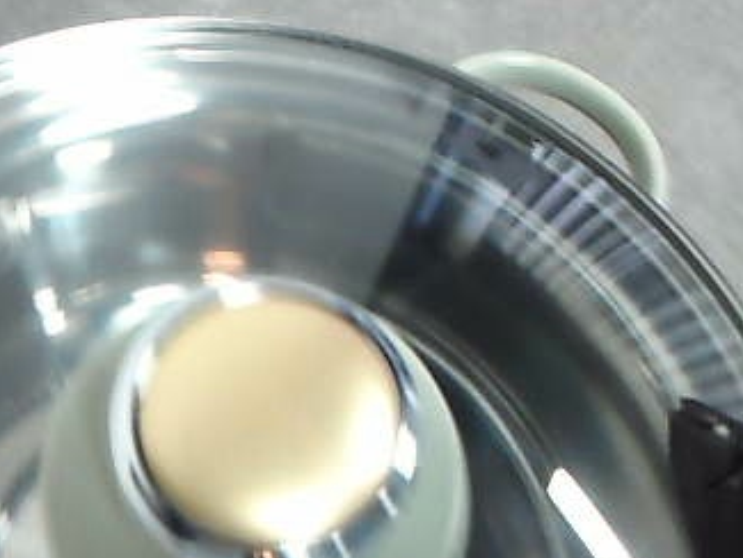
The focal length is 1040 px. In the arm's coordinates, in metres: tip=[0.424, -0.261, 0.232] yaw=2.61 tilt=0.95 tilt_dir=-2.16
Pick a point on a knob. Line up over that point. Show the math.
Knob: at (261, 508)
Going straight down, the gripper lands at: (311, 493)
Gap right in the picture ≈ -0.007 m
Gap up in the picture ≈ -0.003 m
Picture right, in the arm's axes = (cos(yaw), sin(yaw)) = (cos(2.61), sin(2.61)) = (-0.862, 0.507)
Picture up, in the arm's axes = (-sin(yaw), cos(yaw)) = (-0.507, -0.862)
Move = gap right · picture right + gap up · picture up = -0.007 · (-0.862, 0.507) + (-0.003) · (-0.507, -0.862) = (0.008, -0.001) m
Goal = tip + move = (0.424, -0.261) + (0.008, -0.001) = (0.432, -0.262) m
Length of the move = √(0.008² + (-0.001)²) = 0.008 m
Lined up already (within 0.02 m)? 0.008 < 0.02, so yes
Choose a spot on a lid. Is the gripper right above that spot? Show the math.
Lid: at (261, 252)
Going straight down, the gripper lands at: (311, 493)
Gap right in the picture ≈ -0.007 m
Gap up in the picture ≈ 0.100 m
Picture right, in the arm's axes = (cos(yaw), sin(yaw)) = (cos(2.61), sin(2.61)) = (-0.862, 0.507)
Picture up, in the arm's axes = (-sin(yaw), cos(yaw)) = (-0.507, -0.862)
Move = gap right · picture right + gap up · picture up = -0.007 · (-0.862, 0.507) + 0.100 · (-0.507, -0.862) = (-0.045, -0.090) m
Goal = tip + move = (0.424, -0.261) + (-0.045, -0.090) = (0.379, -0.351) m
Length of the move = √((-0.045)² + (-0.090)²) = 0.101 m
Lined up (within 0.02 m)? 0.101 ≥ 0.02, so no
